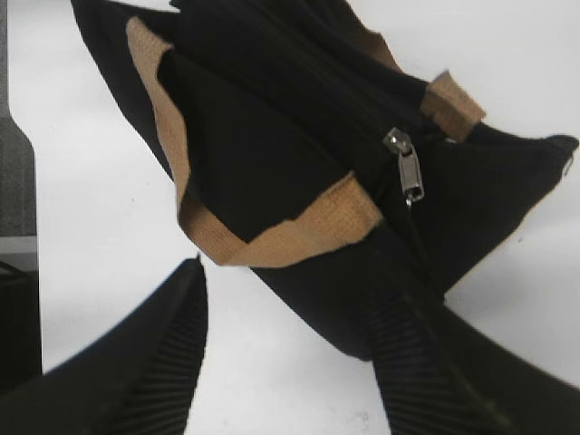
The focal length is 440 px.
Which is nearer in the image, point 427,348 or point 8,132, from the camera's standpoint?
point 427,348

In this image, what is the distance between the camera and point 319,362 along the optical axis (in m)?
0.320

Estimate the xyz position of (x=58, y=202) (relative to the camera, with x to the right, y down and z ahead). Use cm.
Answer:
(-20.0, 0.1, 38.5)

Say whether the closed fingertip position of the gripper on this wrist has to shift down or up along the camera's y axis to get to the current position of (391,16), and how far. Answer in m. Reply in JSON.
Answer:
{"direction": "up", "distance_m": 0.190}

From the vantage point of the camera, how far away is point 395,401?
0.097m

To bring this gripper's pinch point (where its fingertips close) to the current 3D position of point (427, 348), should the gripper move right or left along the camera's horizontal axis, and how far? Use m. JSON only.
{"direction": "right", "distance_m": 0.025}

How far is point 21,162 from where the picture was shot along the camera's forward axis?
124.5 cm

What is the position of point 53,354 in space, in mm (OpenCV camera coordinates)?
(-186, 120, 350)

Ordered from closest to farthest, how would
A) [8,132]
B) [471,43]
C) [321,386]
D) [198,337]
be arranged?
[198,337], [321,386], [471,43], [8,132]

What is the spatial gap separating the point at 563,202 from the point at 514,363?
1.018 feet

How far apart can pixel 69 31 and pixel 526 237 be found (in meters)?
0.446

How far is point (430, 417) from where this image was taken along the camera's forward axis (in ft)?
0.248

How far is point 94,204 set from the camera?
14.97 inches

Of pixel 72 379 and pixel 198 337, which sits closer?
pixel 72 379

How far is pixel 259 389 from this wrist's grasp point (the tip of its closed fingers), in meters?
0.227

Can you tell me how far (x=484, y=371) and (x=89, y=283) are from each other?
35.3 centimetres

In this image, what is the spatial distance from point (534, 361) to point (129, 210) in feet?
1.070

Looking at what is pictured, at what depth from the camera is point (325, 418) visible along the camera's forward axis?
1.015 ft

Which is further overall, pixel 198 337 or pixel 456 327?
pixel 198 337

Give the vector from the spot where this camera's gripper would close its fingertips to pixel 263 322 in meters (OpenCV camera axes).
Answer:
(-0.020, 0.065, 0.211)

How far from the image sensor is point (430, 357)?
0.076 meters

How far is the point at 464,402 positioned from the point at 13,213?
4.540 ft

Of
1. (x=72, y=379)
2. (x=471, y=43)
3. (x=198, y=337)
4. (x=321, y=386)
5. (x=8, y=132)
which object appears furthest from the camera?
(x=8, y=132)

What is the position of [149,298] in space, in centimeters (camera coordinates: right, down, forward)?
(-2.9, 2.0, 9.3)

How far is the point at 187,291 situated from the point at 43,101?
0.396 metres

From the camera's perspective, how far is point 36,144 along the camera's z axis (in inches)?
15.88

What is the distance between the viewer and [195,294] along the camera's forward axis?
10.4cm
